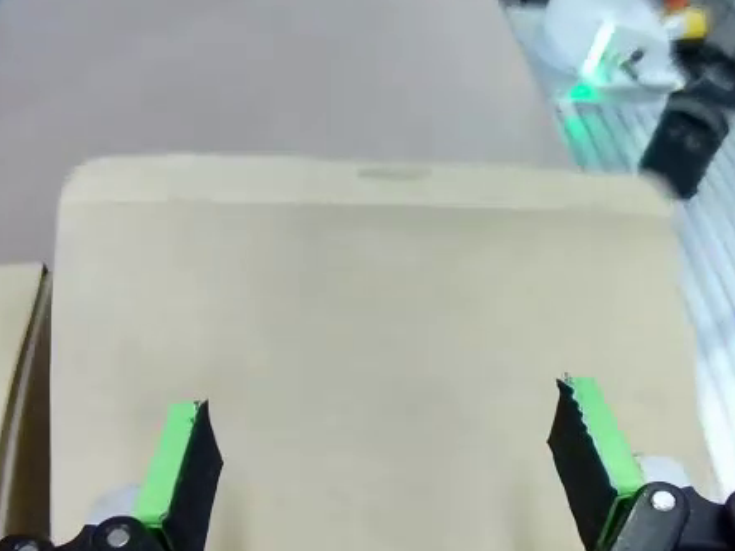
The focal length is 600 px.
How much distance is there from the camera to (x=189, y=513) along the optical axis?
0.11 meters

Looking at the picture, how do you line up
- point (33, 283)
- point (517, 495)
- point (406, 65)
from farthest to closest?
point (406, 65) → point (33, 283) → point (517, 495)

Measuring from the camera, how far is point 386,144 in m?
0.45

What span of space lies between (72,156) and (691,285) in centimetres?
59.6

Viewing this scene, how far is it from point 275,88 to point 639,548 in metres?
0.46

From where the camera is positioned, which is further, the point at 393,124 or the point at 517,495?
the point at 393,124

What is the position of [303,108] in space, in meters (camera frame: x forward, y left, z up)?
(0.467, 0.051, 0.134)

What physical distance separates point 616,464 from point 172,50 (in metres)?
0.53

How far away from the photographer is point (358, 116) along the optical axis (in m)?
0.46

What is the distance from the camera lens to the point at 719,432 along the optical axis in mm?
469

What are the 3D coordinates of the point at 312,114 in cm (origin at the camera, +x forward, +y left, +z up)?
(46.2, 4.4, 12.7)

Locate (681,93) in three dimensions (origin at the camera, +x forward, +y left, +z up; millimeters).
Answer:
(611, -367, 208)

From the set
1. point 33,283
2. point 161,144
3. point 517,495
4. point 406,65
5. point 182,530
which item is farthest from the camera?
point 406,65

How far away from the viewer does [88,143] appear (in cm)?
43.1

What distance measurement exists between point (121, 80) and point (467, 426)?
0.44 metres

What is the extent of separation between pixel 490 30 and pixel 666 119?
225 mm

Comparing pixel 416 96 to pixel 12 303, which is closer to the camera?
pixel 12 303

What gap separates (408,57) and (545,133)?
14.5cm

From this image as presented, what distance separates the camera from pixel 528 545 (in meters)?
0.19

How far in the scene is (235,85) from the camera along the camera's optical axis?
18.97 inches

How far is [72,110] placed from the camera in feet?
1.50

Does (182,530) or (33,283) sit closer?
(182,530)

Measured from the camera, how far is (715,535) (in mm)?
84
